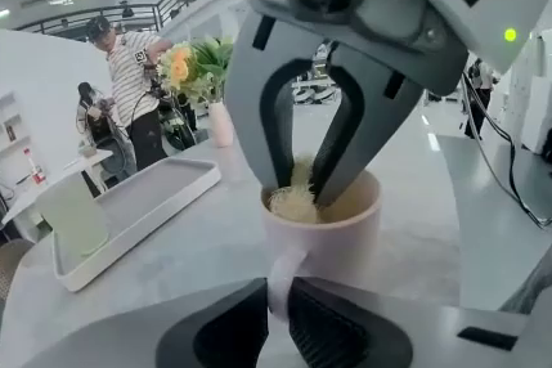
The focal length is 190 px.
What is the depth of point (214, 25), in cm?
309.3
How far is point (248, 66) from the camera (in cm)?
10.1
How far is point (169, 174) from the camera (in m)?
0.416
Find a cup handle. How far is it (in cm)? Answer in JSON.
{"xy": [281, 277], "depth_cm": 8.2}
